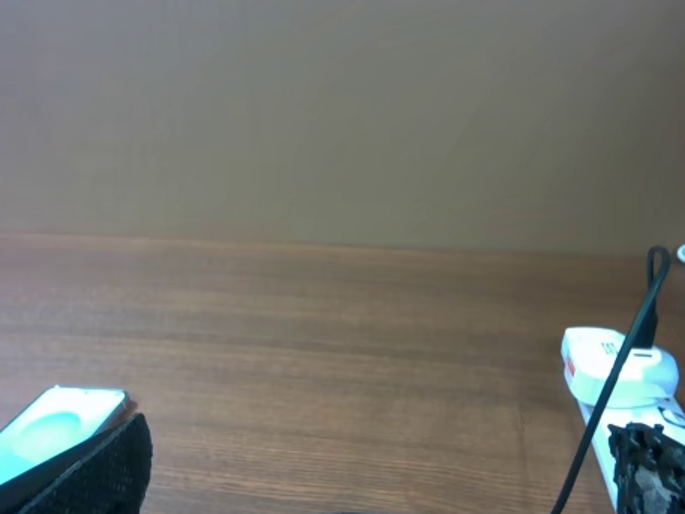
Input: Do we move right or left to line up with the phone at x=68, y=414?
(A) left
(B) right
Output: A
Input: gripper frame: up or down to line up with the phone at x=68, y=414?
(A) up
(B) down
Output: B
